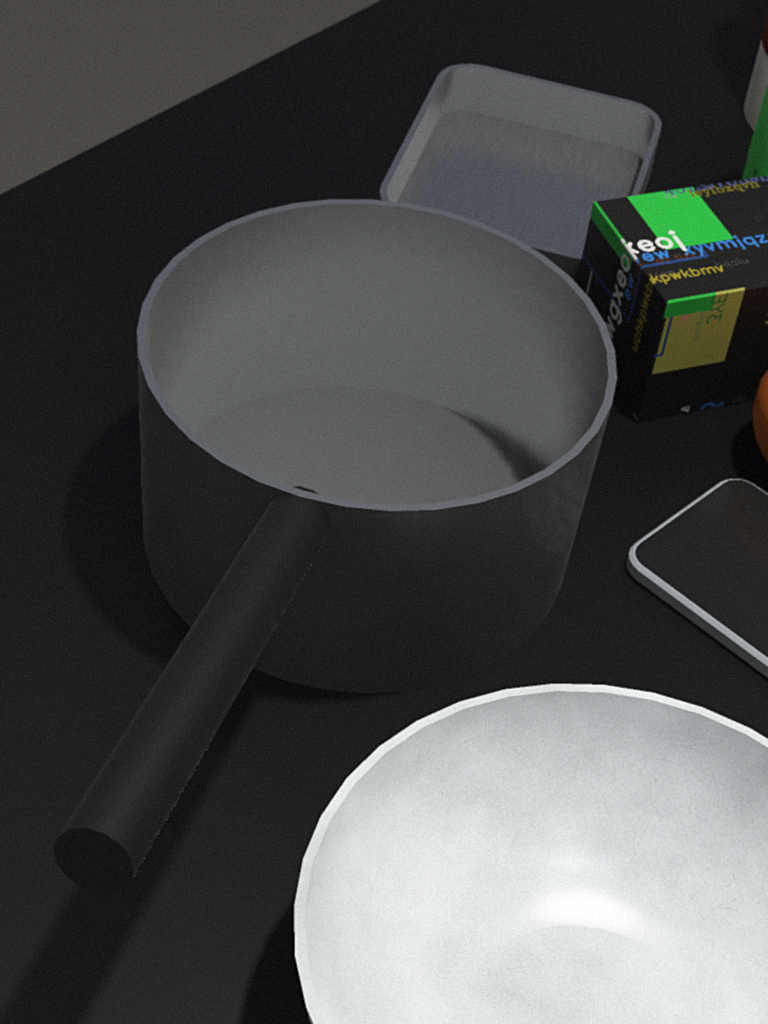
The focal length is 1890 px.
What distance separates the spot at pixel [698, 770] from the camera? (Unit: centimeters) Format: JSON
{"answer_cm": 61.7}
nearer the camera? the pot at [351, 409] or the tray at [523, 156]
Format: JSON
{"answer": "pot"}
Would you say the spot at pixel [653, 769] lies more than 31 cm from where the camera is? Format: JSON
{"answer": true}
